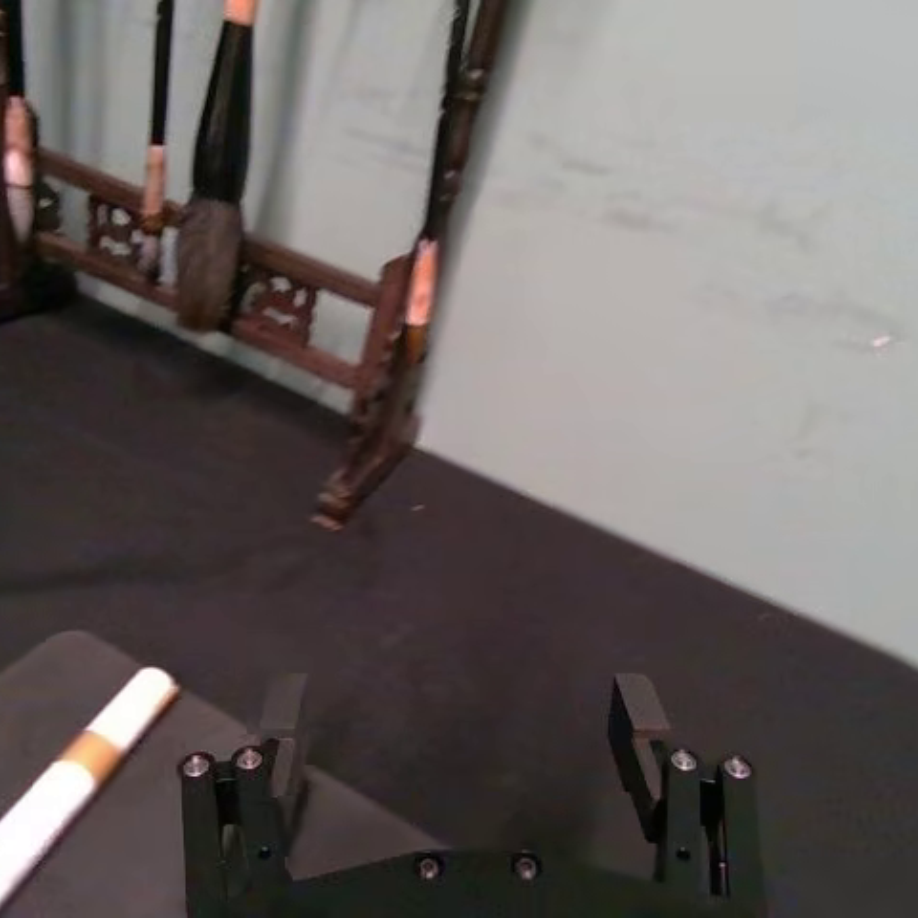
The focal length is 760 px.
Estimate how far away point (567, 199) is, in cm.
35.2
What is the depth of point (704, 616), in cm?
37.2
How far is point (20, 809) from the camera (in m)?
0.214
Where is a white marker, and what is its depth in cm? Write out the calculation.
Location: (58, 806)
Endpoints: (31, 786), (70, 823)
Apparent size = sqrt((70 - 31)**2 + (823 - 786)**2) = 54 px
True size ~ 1.6 cm
Depth = focal length * true size / apparent size = 760 * 1.6 / 54 = 22.5 cm
